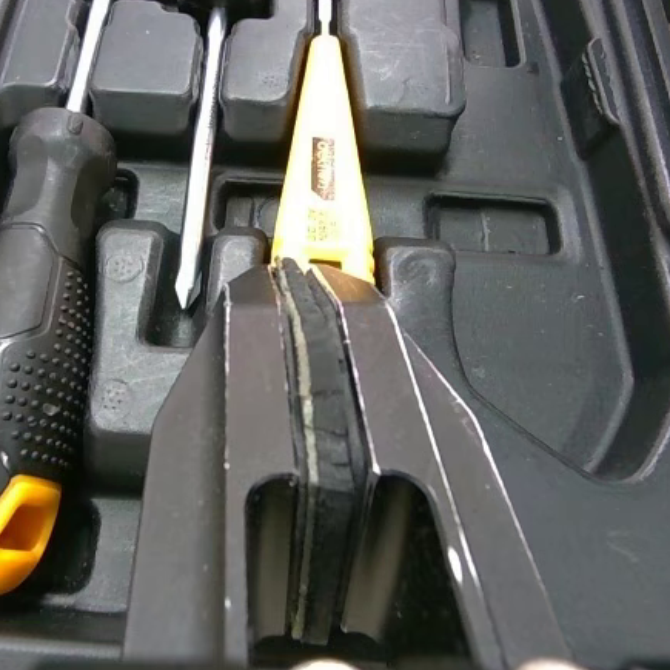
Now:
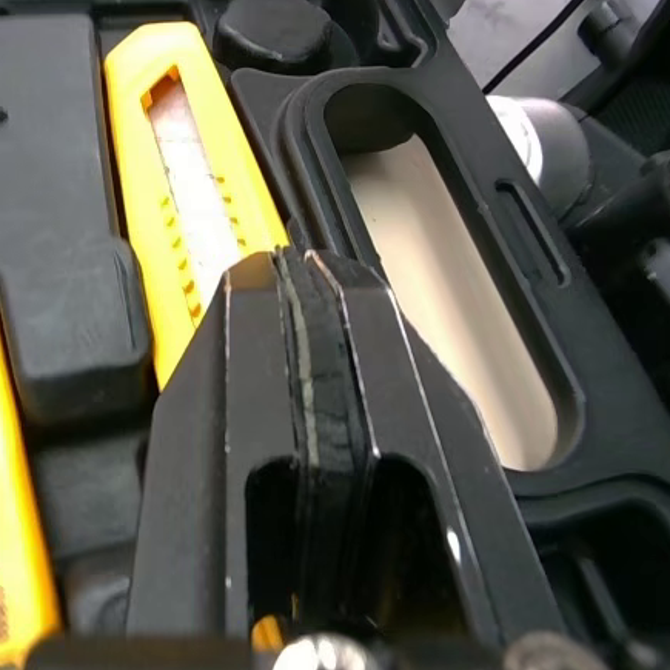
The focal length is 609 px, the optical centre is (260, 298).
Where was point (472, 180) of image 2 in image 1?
out of view
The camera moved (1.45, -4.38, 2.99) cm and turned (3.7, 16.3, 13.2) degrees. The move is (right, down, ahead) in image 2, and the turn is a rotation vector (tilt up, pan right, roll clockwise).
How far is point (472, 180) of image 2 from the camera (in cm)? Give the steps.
Match in image 1: out of view, so can't triangulate
Depth ≈ 13.3 cm
